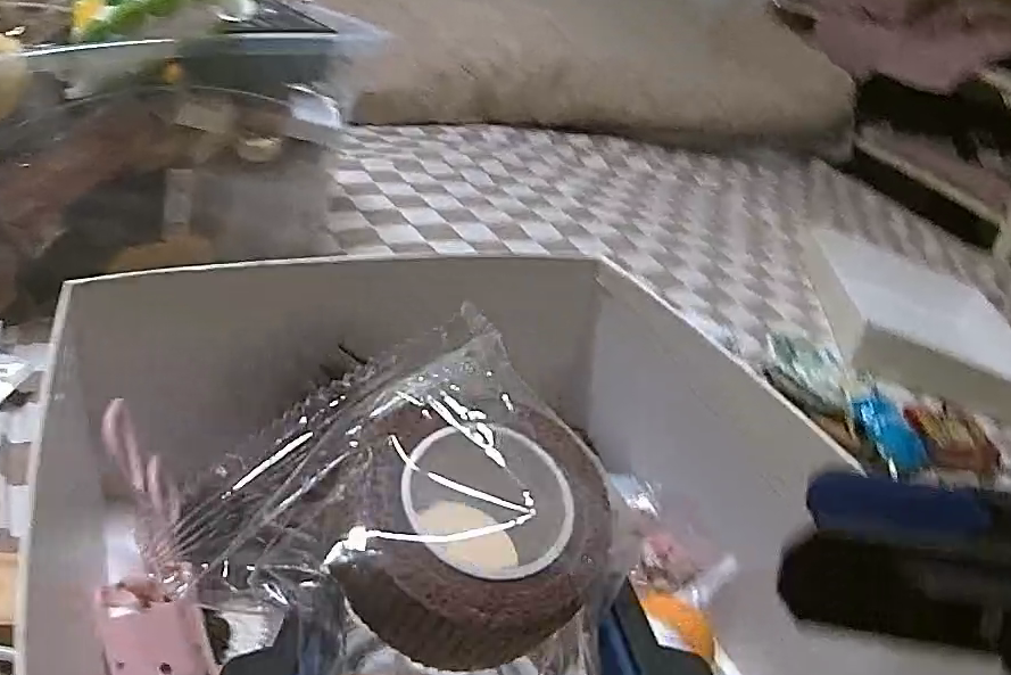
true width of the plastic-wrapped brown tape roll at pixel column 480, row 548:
4.0 cm
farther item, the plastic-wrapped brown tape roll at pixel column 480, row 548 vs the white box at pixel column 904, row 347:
the white box
